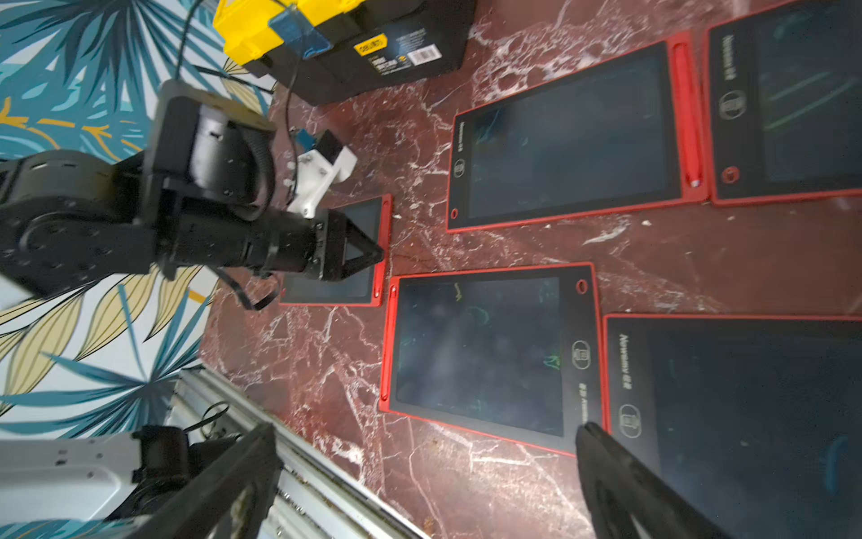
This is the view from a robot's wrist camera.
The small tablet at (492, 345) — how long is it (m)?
about 0.219 m
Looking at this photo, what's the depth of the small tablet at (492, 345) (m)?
about 0.288 m
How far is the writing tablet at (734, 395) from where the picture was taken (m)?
about 0.194 m
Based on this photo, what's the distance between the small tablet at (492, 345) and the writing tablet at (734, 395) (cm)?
about 16.4 cm
